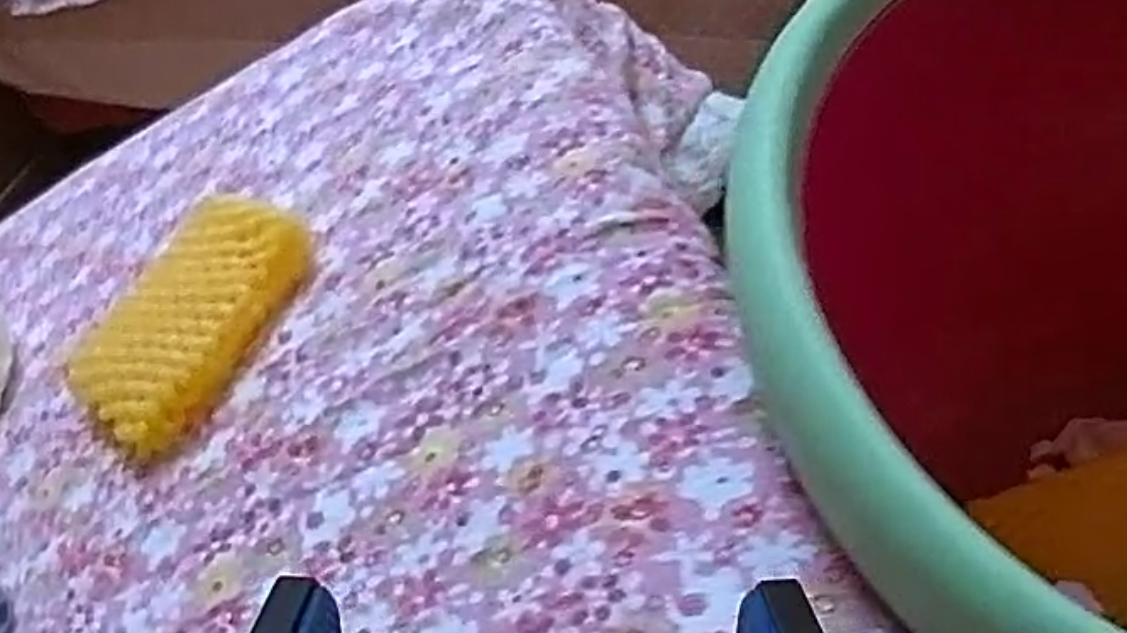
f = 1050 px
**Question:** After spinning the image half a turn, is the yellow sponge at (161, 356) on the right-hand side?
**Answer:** Yes.

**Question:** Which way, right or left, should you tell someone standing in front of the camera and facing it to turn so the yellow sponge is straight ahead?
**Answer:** Right.

